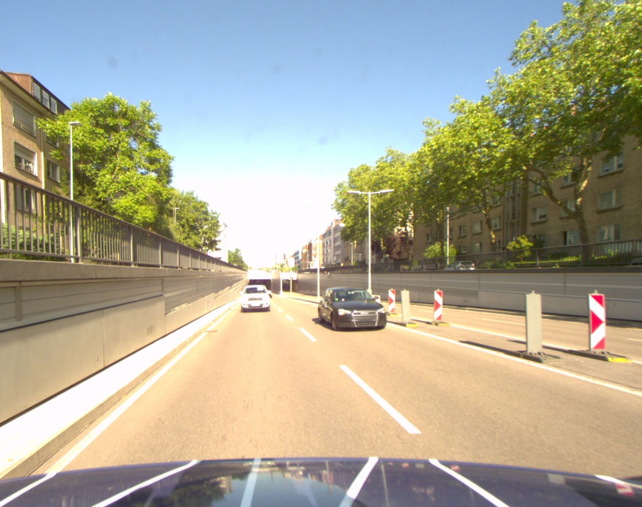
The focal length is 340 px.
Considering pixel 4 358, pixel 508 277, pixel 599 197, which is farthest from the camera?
pixel 599 197

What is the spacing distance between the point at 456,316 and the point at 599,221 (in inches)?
832

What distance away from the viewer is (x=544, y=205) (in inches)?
1521

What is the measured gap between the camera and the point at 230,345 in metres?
9.20

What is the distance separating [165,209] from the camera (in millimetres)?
30591

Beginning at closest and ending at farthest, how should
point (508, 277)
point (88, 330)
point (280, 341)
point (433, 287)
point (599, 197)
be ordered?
point (88, 330) < point (280, 341) < point (508, 277) < point (433, 287) < point (599, 197)

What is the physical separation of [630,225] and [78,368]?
37.2 metres

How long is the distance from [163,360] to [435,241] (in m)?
55.8

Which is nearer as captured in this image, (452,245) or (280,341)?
(280,341)

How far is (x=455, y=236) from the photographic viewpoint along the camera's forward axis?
2111 inches

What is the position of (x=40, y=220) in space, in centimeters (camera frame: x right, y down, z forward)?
(-380, -46, 408)

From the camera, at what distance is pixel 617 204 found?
105 ft

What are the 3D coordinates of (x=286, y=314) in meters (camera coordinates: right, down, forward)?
(-2.10, 3.50, 19.14)

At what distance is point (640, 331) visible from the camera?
14.1 meters

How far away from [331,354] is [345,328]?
3700 millimetres

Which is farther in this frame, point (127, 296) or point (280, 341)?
point (280, 341)

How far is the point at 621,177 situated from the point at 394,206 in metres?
23.1

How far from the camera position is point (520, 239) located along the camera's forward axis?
38.2 metres

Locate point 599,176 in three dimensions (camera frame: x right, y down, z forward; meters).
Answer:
(21.93, -5.95, 33.43)

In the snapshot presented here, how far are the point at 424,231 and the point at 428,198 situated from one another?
93.2 ft

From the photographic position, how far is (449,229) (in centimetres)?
5585

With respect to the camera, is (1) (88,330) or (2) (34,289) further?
(1) (88,330)

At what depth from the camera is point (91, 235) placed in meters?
5.49
